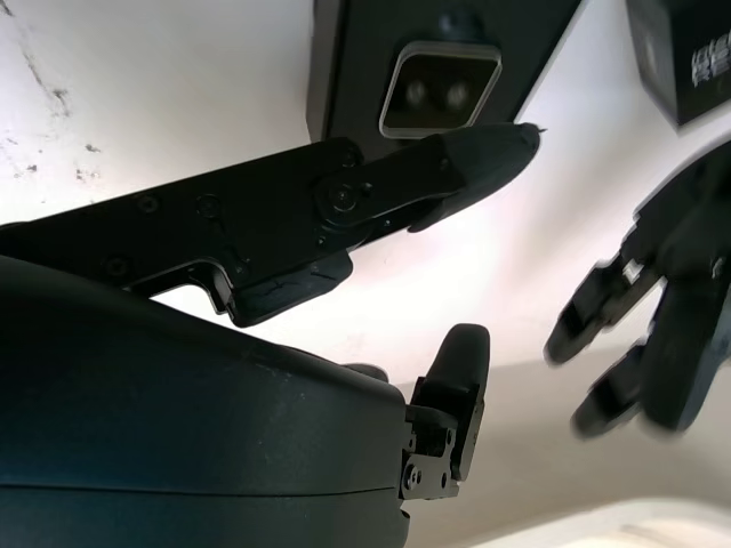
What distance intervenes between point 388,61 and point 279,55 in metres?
0.06

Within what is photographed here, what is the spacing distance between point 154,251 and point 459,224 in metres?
0.27

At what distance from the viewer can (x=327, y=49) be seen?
15.4cm

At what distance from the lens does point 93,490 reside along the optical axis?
0.164 ft

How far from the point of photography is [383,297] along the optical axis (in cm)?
36.8

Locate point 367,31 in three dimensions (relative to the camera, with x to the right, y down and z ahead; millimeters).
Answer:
(-3, -78, 142)

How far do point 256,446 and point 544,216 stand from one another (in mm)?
318

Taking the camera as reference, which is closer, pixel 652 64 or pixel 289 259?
pixel 289 259

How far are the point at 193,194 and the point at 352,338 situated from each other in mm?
345

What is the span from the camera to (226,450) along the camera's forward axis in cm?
6.1

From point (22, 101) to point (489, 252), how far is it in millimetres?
302

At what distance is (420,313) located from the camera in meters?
0.41

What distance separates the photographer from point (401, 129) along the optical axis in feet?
0.59

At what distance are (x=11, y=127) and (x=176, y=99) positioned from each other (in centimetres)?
6.4

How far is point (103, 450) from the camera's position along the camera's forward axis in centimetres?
5.1

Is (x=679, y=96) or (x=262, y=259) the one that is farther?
(x=679, y=96)

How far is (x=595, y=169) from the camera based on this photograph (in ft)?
1.00

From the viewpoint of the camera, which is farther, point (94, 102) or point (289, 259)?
point (94, 102)

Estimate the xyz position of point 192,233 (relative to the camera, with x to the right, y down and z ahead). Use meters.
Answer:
(-0.031, -0.007, 0.076)

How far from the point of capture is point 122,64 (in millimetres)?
170

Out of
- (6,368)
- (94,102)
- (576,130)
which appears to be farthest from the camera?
(576,130)

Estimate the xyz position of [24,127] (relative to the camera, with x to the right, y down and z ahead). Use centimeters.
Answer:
(-14.0, -5.9, 17.8)

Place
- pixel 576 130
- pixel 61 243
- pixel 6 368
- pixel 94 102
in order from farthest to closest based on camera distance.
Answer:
pixel 576 130, pixel 94 102, pixel 61 243, pixel 6 368
